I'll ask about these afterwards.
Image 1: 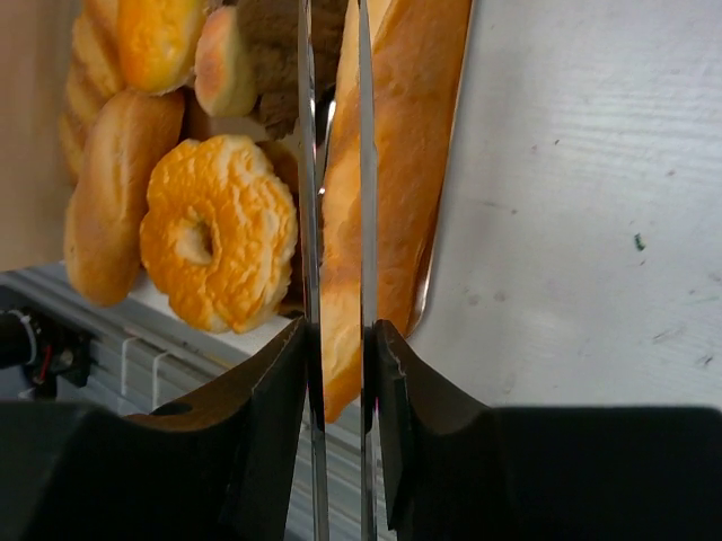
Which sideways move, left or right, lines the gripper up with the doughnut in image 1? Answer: left
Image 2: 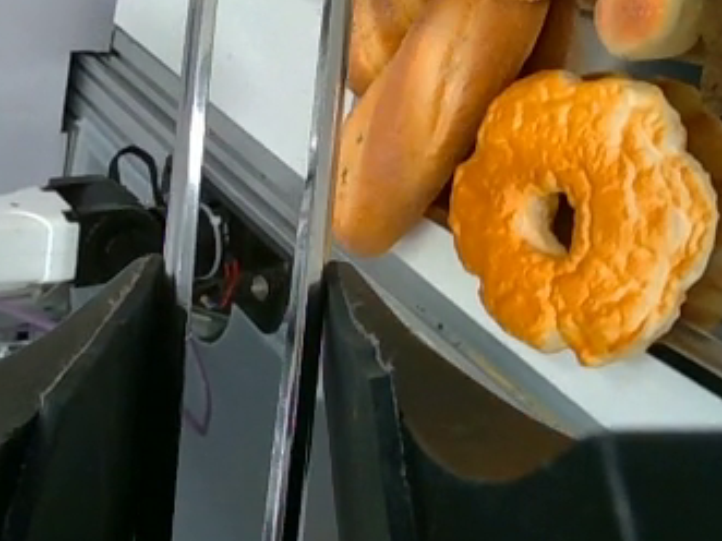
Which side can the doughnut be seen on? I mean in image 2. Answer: right
